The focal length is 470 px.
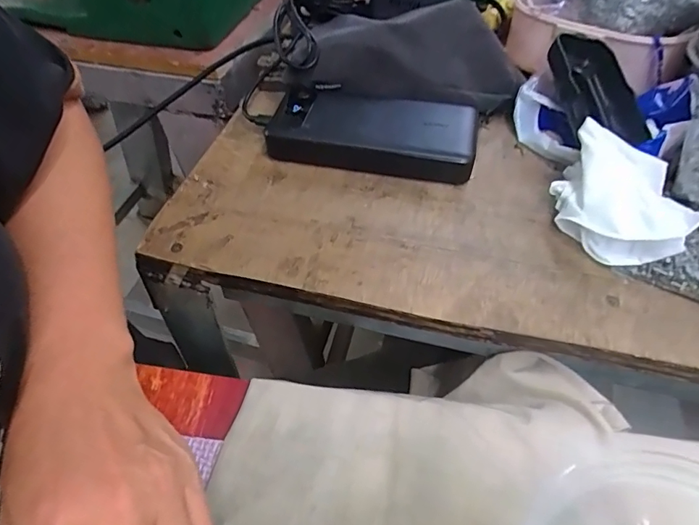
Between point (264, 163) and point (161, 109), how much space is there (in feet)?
1.073

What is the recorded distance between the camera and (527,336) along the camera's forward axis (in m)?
0.268

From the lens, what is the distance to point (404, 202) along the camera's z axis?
1.110 feet

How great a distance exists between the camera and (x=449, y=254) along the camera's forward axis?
304 millimetres

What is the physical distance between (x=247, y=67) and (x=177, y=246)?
35.5cm

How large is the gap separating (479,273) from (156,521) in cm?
21.3

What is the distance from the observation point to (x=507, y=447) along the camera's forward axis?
25.8 cm

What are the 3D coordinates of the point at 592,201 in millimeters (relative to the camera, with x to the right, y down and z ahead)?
(149, -37, 296)

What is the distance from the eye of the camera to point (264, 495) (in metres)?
0.234

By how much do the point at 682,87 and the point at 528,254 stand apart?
0.166 meters

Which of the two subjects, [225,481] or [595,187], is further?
[595,187]

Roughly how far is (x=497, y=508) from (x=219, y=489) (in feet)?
0.451

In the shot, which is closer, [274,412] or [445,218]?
[274,412]

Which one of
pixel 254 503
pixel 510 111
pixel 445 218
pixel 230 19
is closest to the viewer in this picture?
pixel 254 503

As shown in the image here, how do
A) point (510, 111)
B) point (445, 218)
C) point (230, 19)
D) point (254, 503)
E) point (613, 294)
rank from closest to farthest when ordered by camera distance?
point (254, 503)
point (613, 294)
point (445, 218)
point (510, 111)
point (230, 19)

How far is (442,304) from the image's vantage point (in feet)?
0.912

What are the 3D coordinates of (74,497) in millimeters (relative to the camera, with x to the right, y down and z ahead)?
(-99, 84, 166)

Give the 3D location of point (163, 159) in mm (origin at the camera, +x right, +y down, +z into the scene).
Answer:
(-457, -252, 1141)

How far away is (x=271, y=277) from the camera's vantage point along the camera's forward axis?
0.960 feet

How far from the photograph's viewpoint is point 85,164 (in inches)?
11.15

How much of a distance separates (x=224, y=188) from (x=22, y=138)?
0.138 metres

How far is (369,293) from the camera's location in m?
0.284

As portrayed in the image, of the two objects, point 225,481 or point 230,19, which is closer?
point 225,481
